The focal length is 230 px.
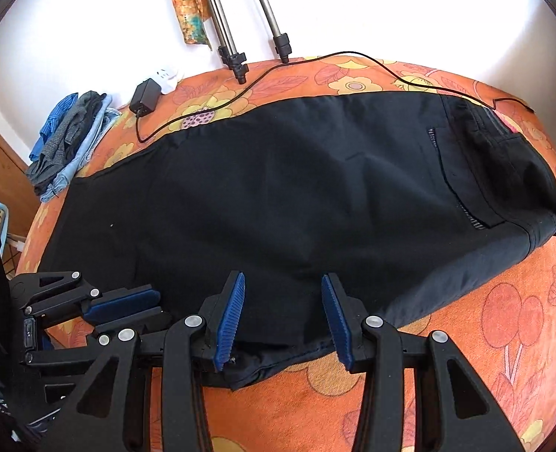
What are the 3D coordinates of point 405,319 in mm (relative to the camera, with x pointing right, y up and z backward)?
(74, -55, -110)

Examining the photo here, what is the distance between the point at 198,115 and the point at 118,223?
0.598 feet

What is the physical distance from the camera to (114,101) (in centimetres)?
45.5

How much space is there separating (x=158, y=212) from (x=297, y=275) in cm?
14.4

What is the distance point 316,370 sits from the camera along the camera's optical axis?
11.8cm

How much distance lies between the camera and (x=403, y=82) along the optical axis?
0.236 metres

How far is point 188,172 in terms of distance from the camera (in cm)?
20.0

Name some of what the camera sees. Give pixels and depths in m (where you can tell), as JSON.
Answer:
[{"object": "power adapter", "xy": [145, 96], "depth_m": 0.316}, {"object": "black cable", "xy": [242, 93]}, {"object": "orange flowered bedcover", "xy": [482, 355]}]

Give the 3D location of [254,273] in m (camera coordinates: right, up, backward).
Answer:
(-0.015, -0.031, -0.146)

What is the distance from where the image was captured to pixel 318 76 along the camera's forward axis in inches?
10.73

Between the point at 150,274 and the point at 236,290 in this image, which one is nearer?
the point at 236,290

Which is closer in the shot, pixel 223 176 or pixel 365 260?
pixel 365 260

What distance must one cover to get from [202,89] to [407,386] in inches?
18.17

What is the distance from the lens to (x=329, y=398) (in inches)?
4.20

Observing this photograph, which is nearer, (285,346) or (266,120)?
(285,346)

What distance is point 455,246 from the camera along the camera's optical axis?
0.120m

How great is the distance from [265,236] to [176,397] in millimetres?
123

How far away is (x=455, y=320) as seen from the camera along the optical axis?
0.356 ft
